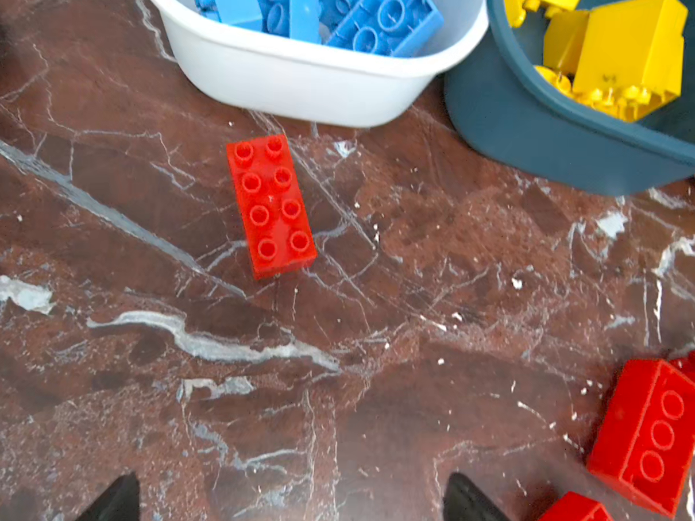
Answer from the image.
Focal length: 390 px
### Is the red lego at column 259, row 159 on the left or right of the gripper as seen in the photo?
From what I can see, left.

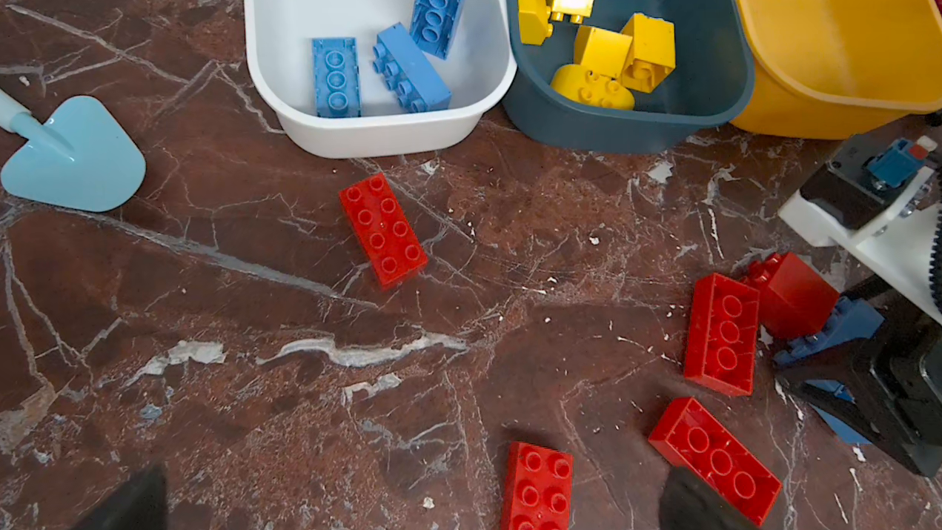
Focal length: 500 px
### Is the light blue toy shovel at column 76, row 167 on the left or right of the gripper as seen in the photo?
From what I can see, left.

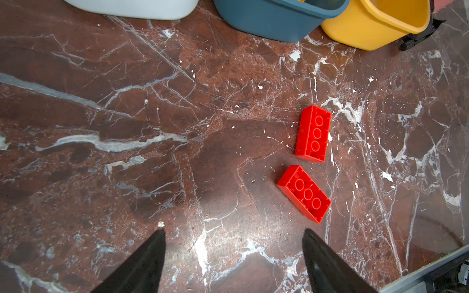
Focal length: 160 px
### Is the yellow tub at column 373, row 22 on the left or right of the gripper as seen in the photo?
From what I can see, right.

